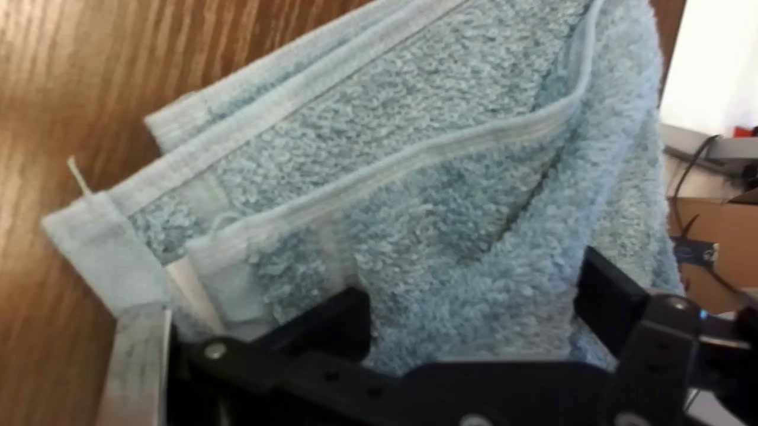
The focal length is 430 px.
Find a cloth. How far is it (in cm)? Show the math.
Location: (456, 139)
Edge pixels: (88, 197), (662, 177)
Apparent span = sqrt((662 - 88)**2 + (197 - 177)**2) = 574 px
Real span ~ 17.4 cm
Depth = focal length * real span / apparent span = 430 * 17.4 / 574 = 13.0 cm
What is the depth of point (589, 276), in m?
0.13
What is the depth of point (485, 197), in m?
0.14
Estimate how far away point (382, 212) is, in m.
0.13
